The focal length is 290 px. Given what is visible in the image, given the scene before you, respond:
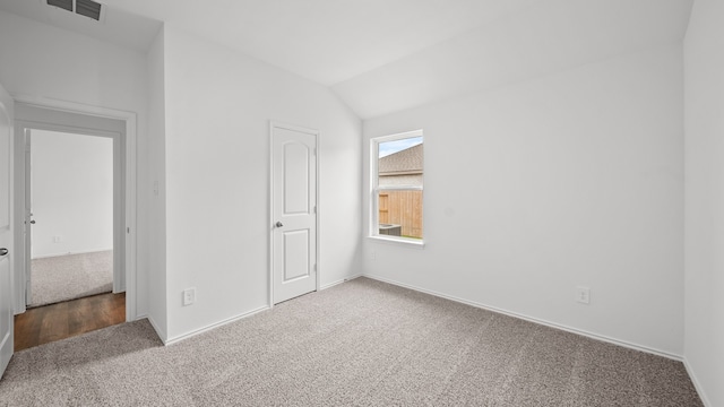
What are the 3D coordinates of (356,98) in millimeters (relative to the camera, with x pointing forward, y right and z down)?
(3725, -65, -1330)

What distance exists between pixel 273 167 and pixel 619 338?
339 cm

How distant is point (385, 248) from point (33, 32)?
3.83 metres

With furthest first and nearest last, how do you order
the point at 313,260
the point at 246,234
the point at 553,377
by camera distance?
the point at 313,260 → the point at 246,234 → the point at 553,377

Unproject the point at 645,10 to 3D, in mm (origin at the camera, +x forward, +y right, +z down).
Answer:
(1946, 1882, -1281)

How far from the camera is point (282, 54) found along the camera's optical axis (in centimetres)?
287

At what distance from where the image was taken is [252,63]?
2906 mm

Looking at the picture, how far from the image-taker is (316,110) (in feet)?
11.6

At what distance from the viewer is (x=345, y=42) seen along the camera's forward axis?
266 centimetres

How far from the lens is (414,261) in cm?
364

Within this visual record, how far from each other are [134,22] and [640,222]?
4.21 metres

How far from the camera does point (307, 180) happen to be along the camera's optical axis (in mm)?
3486

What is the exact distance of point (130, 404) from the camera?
1.66 metres

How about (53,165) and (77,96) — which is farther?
(53,165)

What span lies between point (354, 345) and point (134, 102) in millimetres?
2934

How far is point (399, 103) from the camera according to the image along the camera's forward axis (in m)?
3.58

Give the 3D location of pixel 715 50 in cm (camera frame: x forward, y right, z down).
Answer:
(153, 184, -80)

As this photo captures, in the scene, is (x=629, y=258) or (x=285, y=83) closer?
(x=629, y=258)

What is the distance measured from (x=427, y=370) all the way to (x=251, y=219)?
205 centimetres

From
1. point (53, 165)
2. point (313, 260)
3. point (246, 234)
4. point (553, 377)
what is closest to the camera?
point (553, 377)

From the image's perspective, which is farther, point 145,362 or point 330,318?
point 330,318

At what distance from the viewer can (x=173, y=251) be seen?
7.93ft

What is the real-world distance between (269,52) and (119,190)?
8.09 feet
